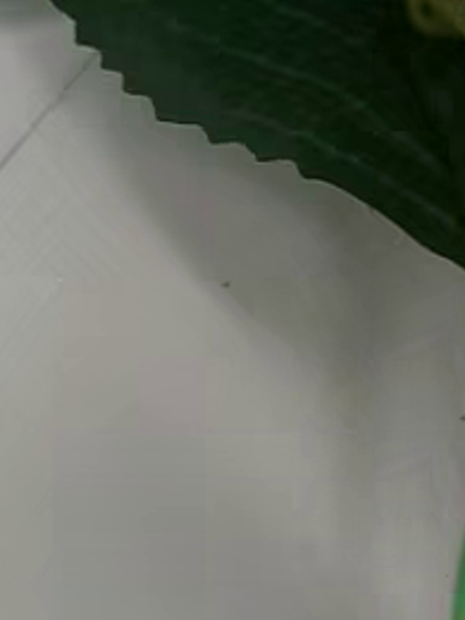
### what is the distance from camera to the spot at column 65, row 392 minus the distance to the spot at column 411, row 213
5.0 centimetres

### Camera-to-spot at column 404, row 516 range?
14.3 centimetres

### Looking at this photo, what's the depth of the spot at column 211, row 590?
15.4 centimetres

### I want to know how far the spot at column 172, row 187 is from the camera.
15.5 centimetres

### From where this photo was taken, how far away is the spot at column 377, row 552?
14.5 centimetres

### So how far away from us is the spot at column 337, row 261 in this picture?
14.6 centimetres

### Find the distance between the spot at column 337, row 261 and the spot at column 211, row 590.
5.9 centimetres

